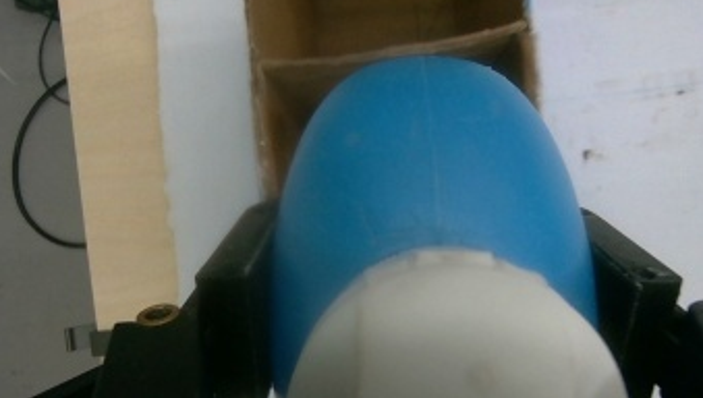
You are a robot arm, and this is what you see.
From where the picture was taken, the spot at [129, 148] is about 0.37 meters away.
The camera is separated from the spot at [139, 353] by 0.06 meters.
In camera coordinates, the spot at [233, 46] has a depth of 0.34 meters.
